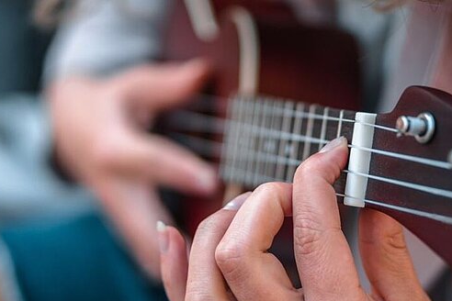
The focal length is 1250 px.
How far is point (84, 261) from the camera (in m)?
0.766
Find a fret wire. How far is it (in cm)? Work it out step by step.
Position in the image: (251, 138)
Edges: (248, 182), (254, 100)
Apparent span = sqrt((254 - 248)^2 + (182 - 100)^2) = 82 px
Actual span: about 4.2 cm
Depth = focal length * actual span / apparent span = 1250 * 4.2 / 82 = 64.0 cm
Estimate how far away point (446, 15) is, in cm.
48.1
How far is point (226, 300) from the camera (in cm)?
47.2
